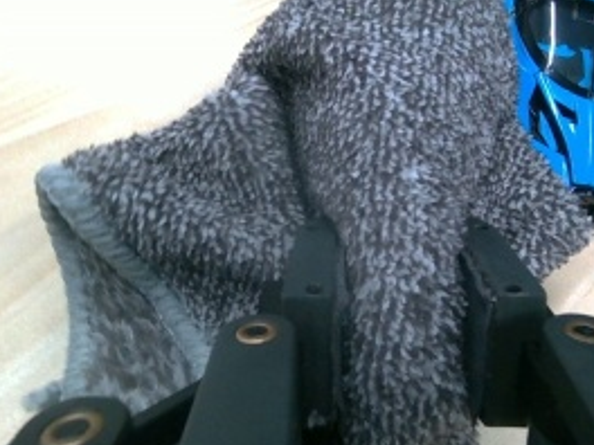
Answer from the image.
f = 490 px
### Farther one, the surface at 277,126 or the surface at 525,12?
The surface at 525,12.

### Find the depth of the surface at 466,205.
Approximately 8.9 cm.

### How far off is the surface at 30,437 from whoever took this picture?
Approximately 5.7 cm.

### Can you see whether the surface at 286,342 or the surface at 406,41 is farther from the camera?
The surface at 406,41.

